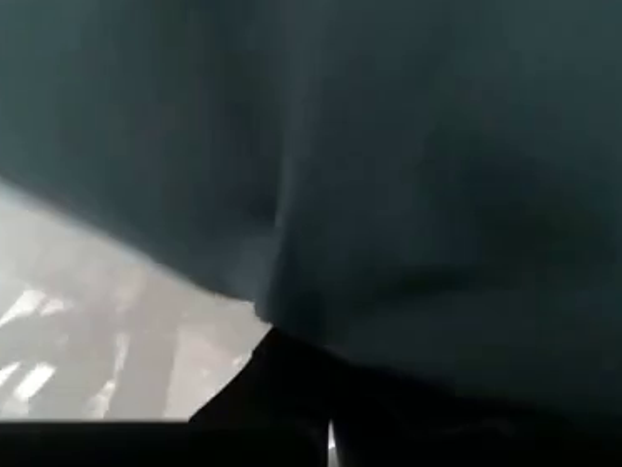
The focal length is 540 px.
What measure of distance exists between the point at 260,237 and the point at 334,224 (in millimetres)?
23

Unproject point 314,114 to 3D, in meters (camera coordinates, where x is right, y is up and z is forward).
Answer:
(0.000, 0.022, 0.100)

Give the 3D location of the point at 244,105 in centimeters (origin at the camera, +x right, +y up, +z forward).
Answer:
(-1.3, 2.5, 10.6)

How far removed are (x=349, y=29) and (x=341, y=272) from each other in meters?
0.044

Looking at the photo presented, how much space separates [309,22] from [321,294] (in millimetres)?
48

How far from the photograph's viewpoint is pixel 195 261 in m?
0.129

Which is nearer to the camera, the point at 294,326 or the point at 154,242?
the point at 294,326

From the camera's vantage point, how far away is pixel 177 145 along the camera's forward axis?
0.114m

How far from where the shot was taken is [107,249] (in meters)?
0.129

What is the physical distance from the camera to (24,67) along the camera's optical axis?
0.347 feet

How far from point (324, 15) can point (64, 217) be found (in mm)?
76

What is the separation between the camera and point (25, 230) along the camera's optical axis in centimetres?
12.4

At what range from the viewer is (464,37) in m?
0.088

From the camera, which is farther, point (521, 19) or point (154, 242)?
point (154, 242)

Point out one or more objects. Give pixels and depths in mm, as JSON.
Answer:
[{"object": "blurred grey-green garment", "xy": [437, 115], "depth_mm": 93}]

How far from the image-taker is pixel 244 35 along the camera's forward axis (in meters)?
0.100

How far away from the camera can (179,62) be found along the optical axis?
10.5cm
